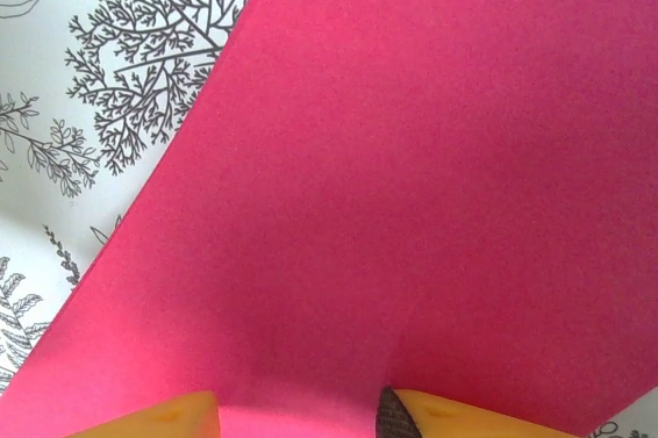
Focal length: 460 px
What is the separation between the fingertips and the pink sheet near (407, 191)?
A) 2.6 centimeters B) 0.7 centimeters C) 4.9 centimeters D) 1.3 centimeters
C
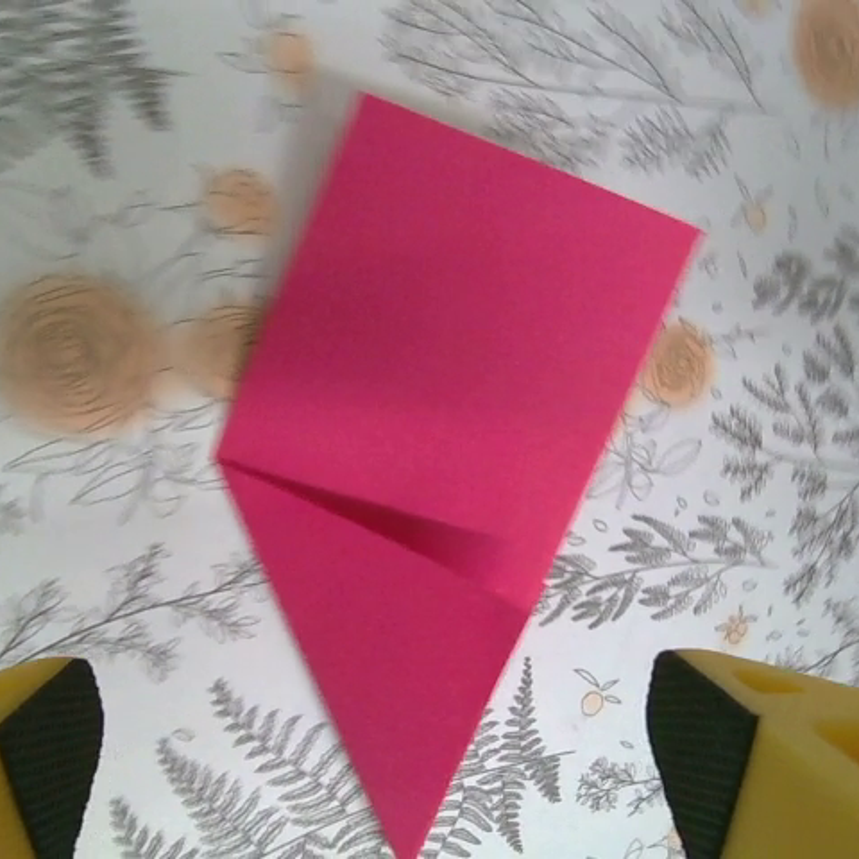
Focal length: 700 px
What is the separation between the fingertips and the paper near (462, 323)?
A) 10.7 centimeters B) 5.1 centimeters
A
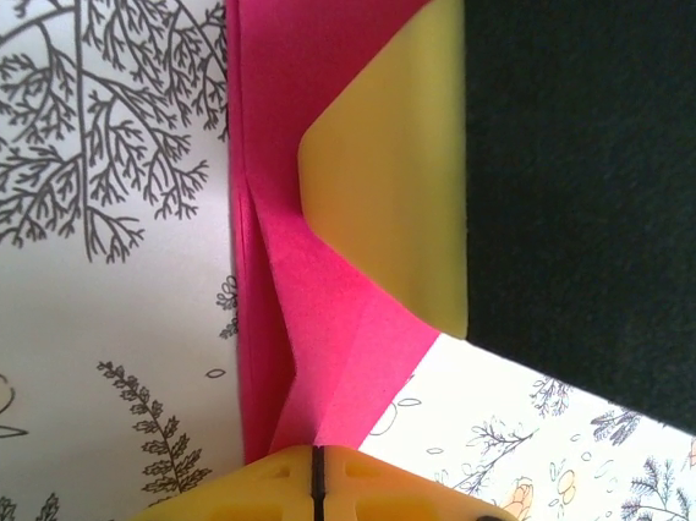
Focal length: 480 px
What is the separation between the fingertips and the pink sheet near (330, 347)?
2.4 centimeters.
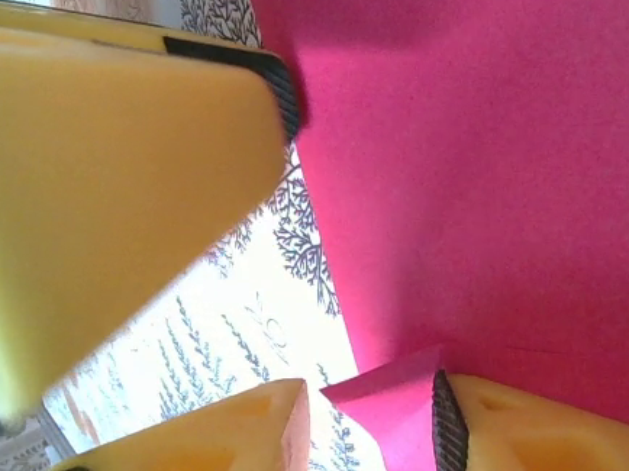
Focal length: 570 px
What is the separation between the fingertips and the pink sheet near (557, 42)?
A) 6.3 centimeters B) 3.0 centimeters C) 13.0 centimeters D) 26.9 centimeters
A
